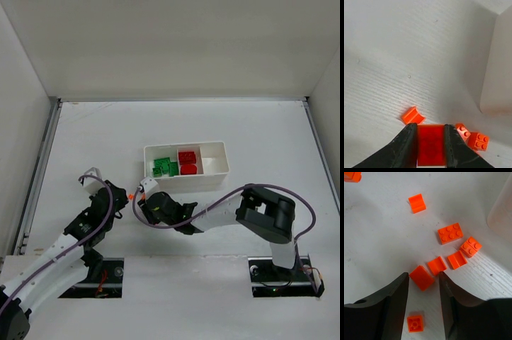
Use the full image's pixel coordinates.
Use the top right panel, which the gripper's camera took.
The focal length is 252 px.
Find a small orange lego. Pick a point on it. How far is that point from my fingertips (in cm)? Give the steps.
Where the fingertips would meet: pixel (434, 129), depth ~ 14.9 cm
Small orange lego: pixel (431, 147), depth ~ 14.1 cm
Forward = object depth - fingertip depth = 14.1 - 14.9 = -0.8 cm
Right of the fingertips ~ -0.2 cm
Down from the fingertips ~ 0.9 cm
Straight-line distance = sqrt(forward**2 + right**2 + down**2) = sqrt((-0.8)**2 + (-0.2)**2 + 0.9**2) = 1.2 cm
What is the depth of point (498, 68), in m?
0.258
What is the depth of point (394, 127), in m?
0.226
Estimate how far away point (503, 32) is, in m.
0.271
